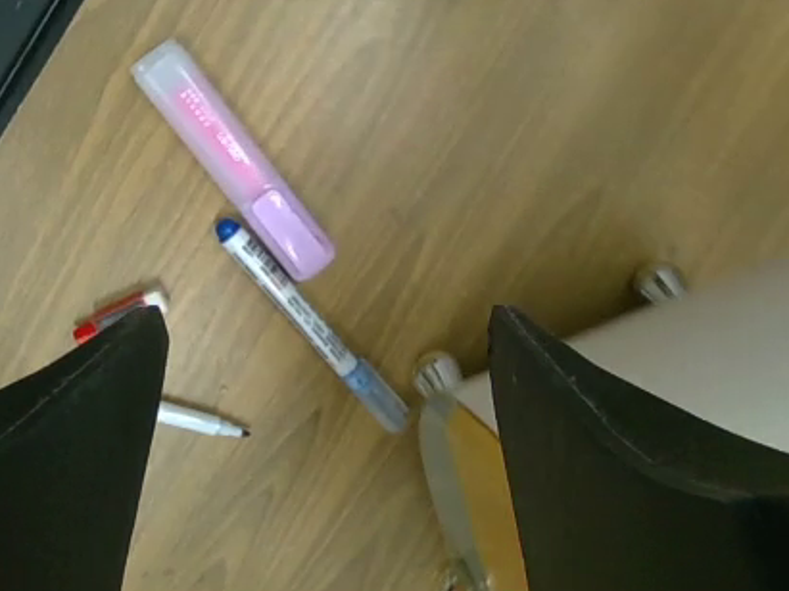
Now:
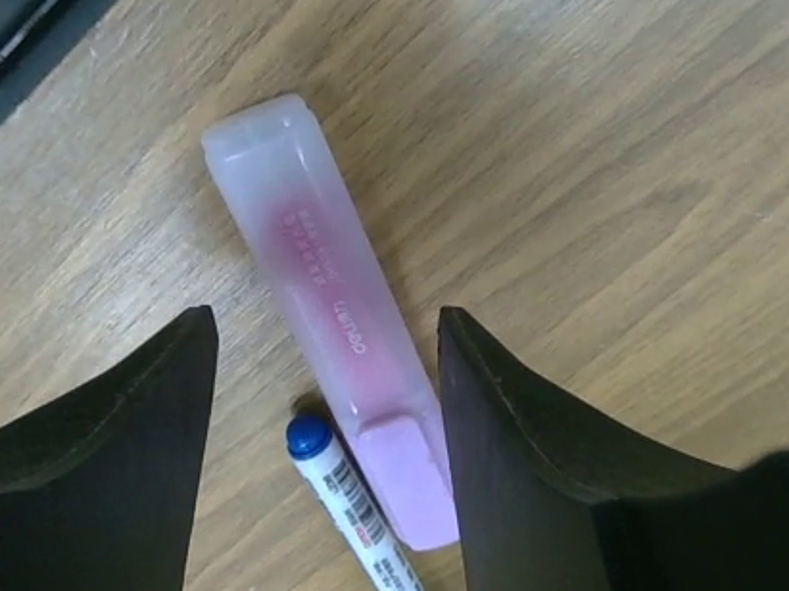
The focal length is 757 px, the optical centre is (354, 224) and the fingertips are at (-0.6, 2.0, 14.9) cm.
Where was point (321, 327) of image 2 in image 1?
[214, 150]
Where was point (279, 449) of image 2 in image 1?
[216, 248]
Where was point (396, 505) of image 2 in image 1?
[285, 247]
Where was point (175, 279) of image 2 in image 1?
[135, 156]
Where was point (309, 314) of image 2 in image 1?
[207, 145]
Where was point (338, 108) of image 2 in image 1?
[192, 43]
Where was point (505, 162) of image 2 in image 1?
[281, 50]
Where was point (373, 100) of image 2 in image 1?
[207, 36]
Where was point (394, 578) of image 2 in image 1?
[302, 309]
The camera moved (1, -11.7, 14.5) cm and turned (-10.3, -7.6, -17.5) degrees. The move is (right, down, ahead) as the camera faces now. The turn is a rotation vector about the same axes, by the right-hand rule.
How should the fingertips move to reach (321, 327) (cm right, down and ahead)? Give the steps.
In image 1: (214, 150)
Lens distortion: small
With the camera's turn undone = (214, 150) rotated by (10.3, 7.6, 17.5) degrees = (362, -12)
Shift in y = -12 - 327 = -339 px
Pixels from centre = -12 - 224 = -236 px
Depth = (focal length × move down - pixels from centre × move ahead) / shift = (757 × (-11.7) - (-236) × 14.5) / (-339) = (-8856.9 - (-3422)) / (-339) = -5434.9 / (-339) = 16.0 cm
Right of the camera = (x - centre x) × depth / focal length = (321 - 354) × 16.0 / 757 = -0.7 cm
Down from the camera = (y - centre y) × depth / focal length = (327 - 224) × 16.0 / 757 = 2.2 cm
From the fingertips = (right, down, depth) - fingertips = (-0.7, 2.2, 16.0) - (-0.6, 2.0, 14.9) = (-0.1, 0.2, 1.1) cm
Between the fingers? maybe
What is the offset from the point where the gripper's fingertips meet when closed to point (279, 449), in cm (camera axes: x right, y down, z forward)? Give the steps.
In image 1: (216, 248)
Lens distortion: small
With the camera's turn undone = (216, 248) rotated by (10.3, 7.6, 17.5) degrees = (335, 86)
Shift in y = 86 - 449 = -363 px
Pixels from centre = 86 - 224 = -138 px
Depth = (focal length × move down - pixels from centre × move ahead) / shift = (757 × (-11.7) - (-138) × 14.5) / (-363) = (-8856.9 - (-2001)) / (-363) = -6855.9 / (-363) = 18.9 cm
Right of the camera = (x - centre x) × depth / focal length = (279 - 354) × 18.9 / 757 = -1.9 cm
Down from the camera = (y - centre y) × depth / focal length = (449 - 224) × 18.9 / 757 = 5.6 cm
From the fingertips = (right, down, depth) - fingertips = (-1.9, 5.6, 18.9) - (-0.6, 2.0, 14.9) = (-1.3, 3.6, 4.0) cm
Between the fingers? no
